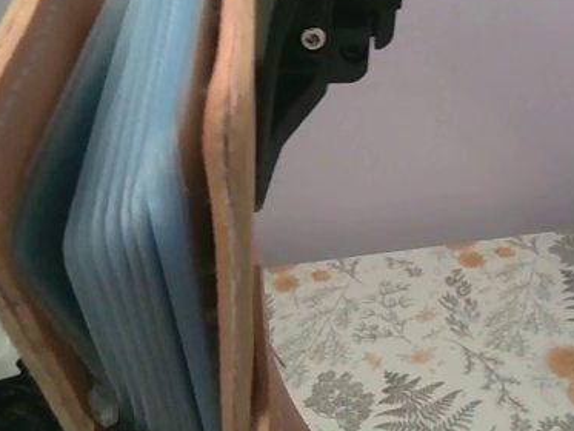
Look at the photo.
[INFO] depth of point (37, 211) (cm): 6.9
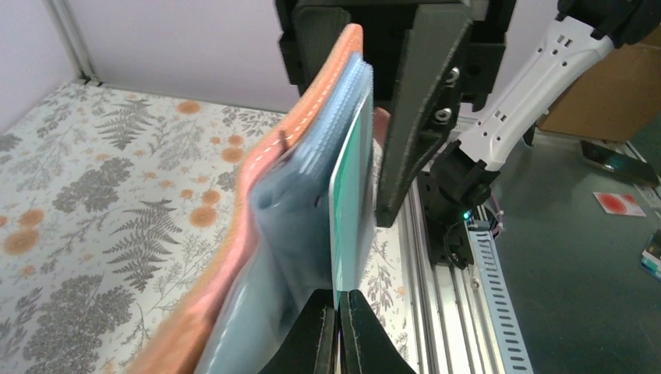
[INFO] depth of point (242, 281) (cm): 6.6
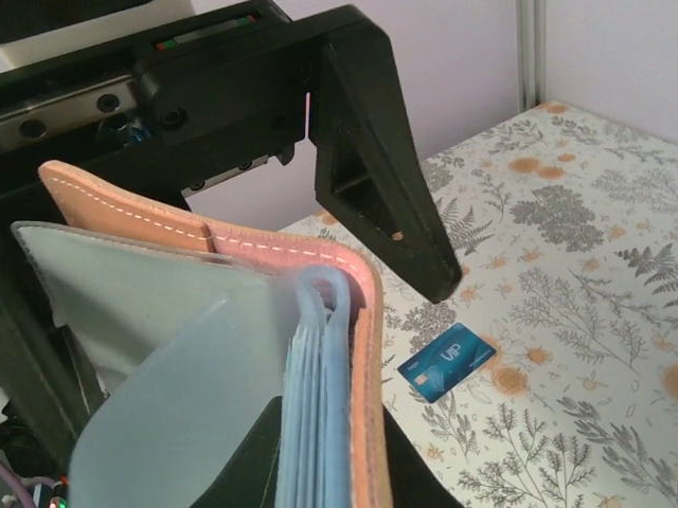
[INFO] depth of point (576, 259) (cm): 50.5
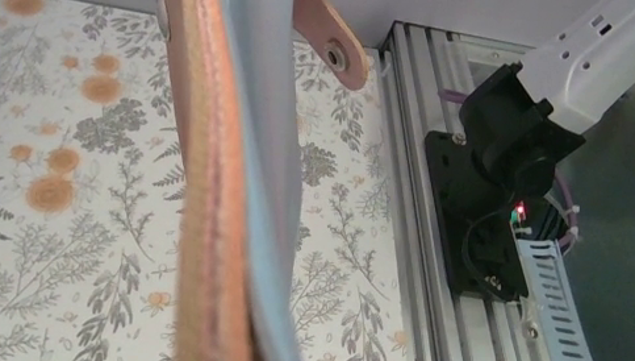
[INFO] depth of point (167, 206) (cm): 50.1
